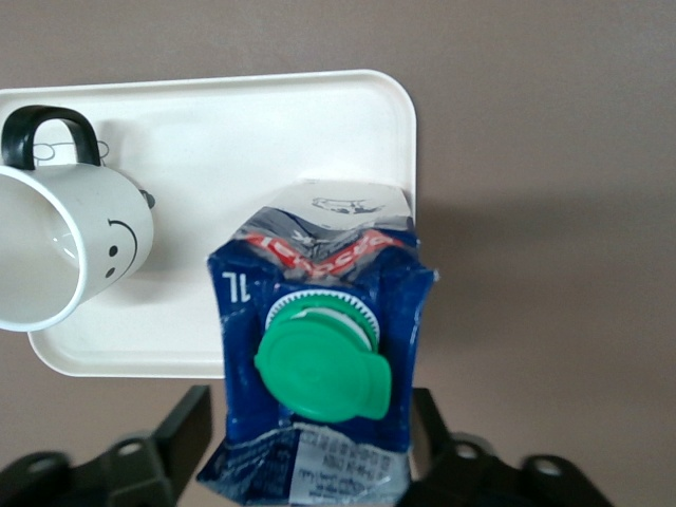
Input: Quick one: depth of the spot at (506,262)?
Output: Approximately 298 mm
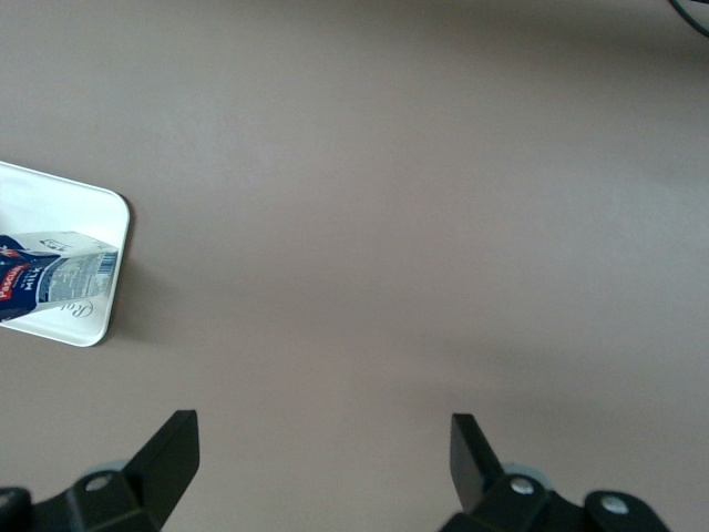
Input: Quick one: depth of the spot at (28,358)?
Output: Approximately 606 mm
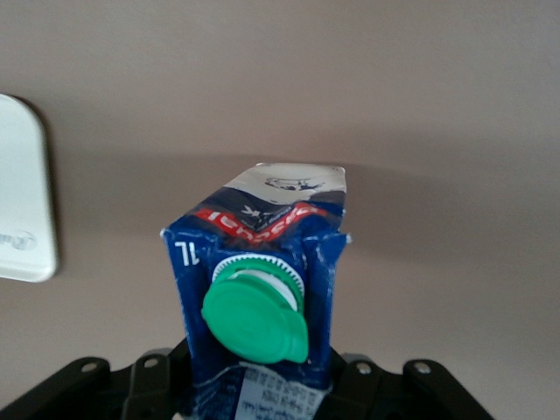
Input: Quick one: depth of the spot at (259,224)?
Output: Approximately 132 mm
